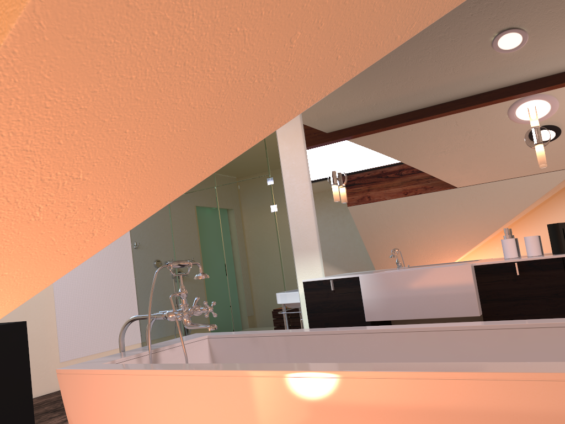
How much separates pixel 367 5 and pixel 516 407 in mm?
874

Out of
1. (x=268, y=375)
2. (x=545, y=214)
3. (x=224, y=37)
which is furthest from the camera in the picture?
(x=545, y=214)

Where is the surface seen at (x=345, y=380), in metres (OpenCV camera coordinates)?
(0.16, 0.38, 1.26)

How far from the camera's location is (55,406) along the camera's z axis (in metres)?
4.15

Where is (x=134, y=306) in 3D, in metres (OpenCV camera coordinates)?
(-1.74, 0.88, 5.77)

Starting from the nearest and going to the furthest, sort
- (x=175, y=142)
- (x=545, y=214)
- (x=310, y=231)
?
(x=175, y=142)
(x=545, y=214)
(x=310, y=231)

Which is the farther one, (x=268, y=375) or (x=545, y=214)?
(x=545, y=214)

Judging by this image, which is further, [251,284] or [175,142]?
[251,284]

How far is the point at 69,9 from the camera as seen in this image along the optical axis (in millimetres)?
492

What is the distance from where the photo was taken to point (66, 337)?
4.95 metres

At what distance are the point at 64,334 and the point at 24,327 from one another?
5.18 feet

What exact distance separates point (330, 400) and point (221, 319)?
402 centimetres

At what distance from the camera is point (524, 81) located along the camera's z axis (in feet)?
9.27

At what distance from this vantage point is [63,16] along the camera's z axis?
49cm

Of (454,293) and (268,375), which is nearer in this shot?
(268,375)

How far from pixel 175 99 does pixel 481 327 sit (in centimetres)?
146

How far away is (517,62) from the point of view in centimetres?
285

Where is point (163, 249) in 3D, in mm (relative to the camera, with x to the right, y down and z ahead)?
(-1369, 209, 5601)

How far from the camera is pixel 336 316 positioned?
9.79 ft

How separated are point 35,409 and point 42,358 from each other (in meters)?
0.69

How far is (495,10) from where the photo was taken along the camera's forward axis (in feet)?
9.64

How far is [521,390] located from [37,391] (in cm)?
470

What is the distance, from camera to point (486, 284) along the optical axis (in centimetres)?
256
